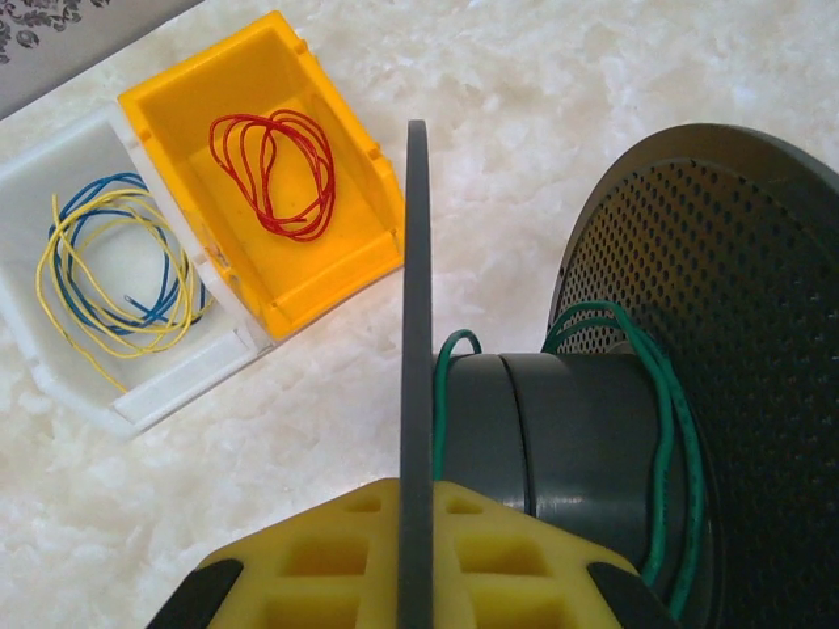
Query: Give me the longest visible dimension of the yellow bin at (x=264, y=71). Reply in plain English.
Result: The real-world length of the yellow bin at (x=264, y=71) comes to approximately 18.2 cm.
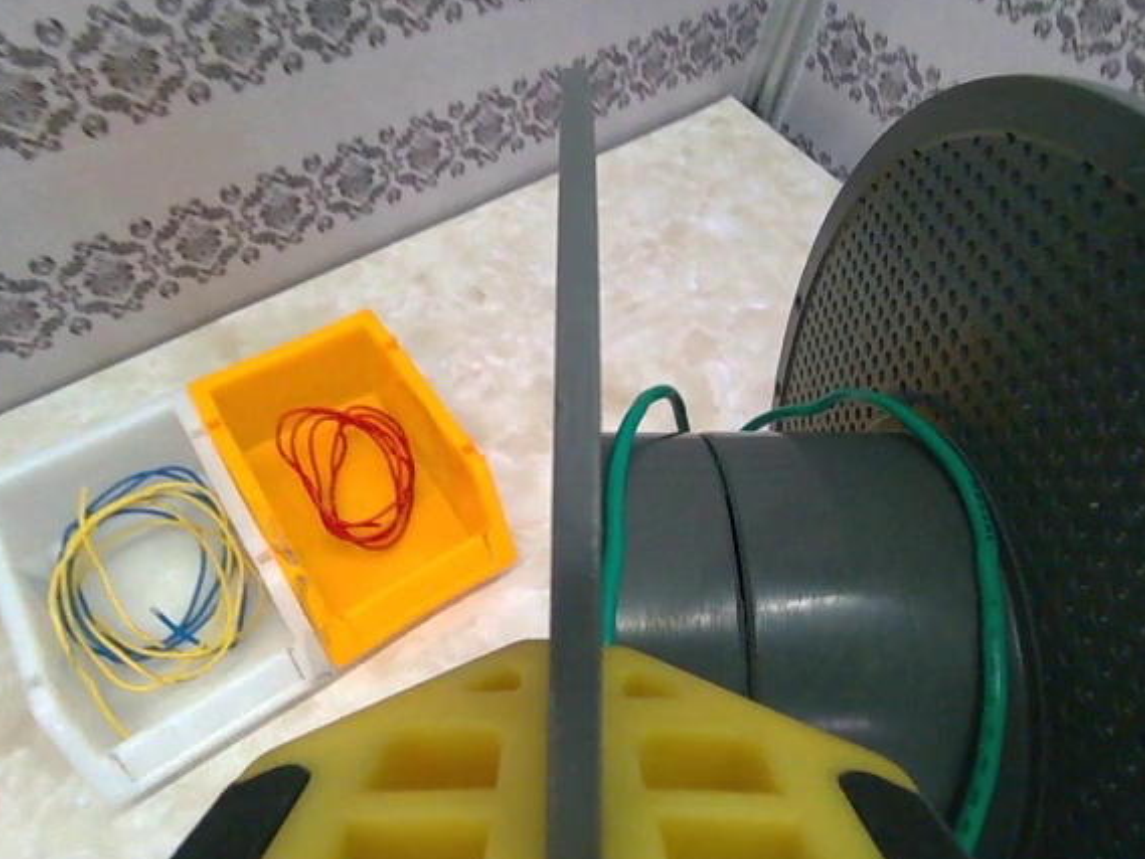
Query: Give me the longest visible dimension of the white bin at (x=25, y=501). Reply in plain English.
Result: The real-world length of the white bin at (x=25, y=501) comes to approximately 18.6 cm.
